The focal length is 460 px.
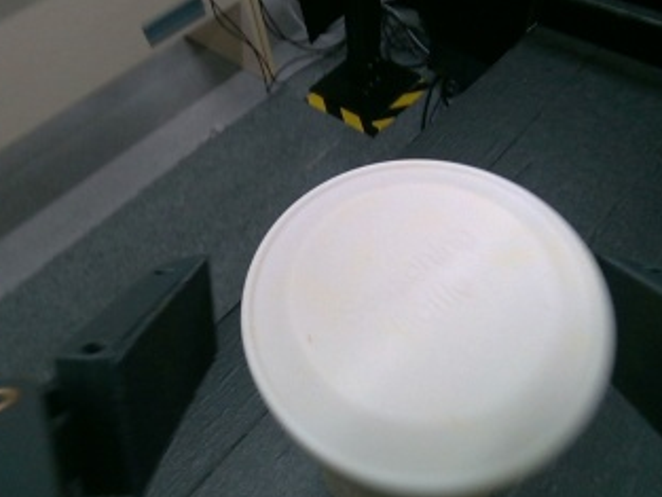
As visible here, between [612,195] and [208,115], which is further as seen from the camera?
[208,115]

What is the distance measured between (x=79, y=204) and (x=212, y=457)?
4.537ft

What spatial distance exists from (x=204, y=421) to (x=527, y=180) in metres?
0.47

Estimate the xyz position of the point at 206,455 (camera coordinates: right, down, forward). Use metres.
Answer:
(-0.118, 0.197, 0.436)

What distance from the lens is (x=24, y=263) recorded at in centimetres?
144.4

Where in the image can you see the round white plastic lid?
(428, 318)

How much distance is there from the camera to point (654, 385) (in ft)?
0.26

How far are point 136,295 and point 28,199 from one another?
5.942 feet

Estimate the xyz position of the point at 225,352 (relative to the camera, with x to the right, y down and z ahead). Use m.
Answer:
(-0.113, 0.112, 0.496)

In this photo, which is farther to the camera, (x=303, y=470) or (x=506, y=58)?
(x=506, y=58)

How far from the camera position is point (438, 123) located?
0.64 meters

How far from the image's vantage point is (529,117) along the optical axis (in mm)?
631

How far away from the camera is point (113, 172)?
162.9 cm

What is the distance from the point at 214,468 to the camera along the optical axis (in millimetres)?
430

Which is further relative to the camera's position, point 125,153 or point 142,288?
point 125,153

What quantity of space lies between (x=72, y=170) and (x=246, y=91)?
697 mm

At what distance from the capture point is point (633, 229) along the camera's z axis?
20.22 inches

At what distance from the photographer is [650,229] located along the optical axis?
511 millimetres
